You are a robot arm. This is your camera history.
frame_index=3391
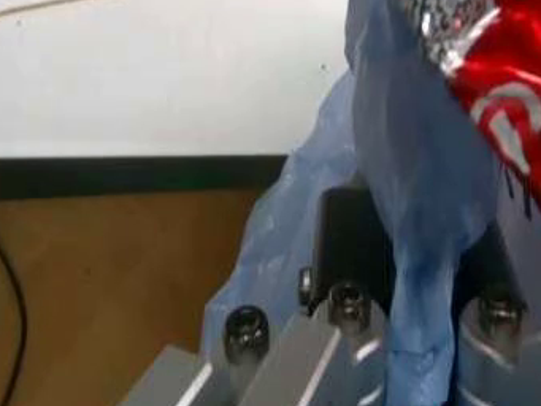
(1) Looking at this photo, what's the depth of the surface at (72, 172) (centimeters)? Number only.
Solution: 19.6
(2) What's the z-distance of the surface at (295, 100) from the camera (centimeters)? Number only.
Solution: 23.0
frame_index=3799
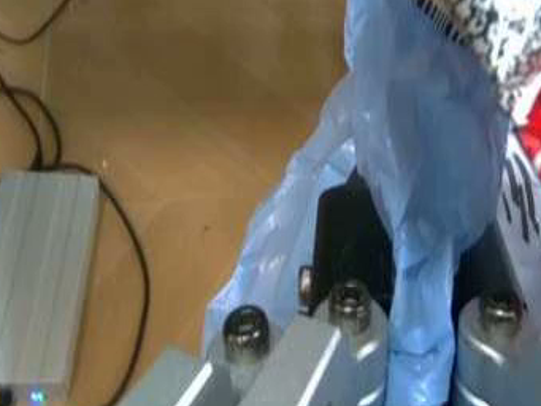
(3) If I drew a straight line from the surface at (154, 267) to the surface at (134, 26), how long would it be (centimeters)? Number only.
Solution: 41.3
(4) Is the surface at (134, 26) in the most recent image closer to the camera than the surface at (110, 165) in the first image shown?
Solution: no
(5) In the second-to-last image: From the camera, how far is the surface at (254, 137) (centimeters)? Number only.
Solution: 21.7
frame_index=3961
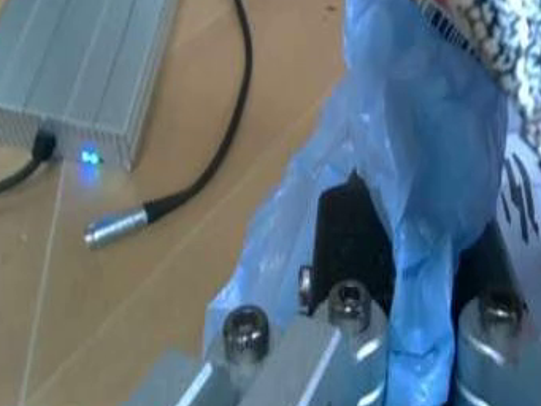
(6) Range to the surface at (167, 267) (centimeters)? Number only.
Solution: 47.0
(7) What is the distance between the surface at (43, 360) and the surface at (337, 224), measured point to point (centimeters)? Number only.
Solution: 38.1
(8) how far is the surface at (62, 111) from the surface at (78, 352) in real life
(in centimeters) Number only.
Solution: 15.3
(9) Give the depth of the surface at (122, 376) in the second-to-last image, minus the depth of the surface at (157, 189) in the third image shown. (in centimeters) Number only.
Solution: 27.8
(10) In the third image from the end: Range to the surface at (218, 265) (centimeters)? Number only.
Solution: 105.4
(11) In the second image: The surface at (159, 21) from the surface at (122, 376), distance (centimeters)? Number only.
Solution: 55.4
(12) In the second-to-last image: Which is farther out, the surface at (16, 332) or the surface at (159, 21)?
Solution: surface at (159, 21)
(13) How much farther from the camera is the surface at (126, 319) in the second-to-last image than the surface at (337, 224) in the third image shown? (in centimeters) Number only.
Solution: 69.7
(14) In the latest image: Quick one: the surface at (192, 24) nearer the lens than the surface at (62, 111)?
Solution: no
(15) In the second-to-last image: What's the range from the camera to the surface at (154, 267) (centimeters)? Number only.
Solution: 85.1
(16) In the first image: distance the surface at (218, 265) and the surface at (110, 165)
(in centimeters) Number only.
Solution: 86.2
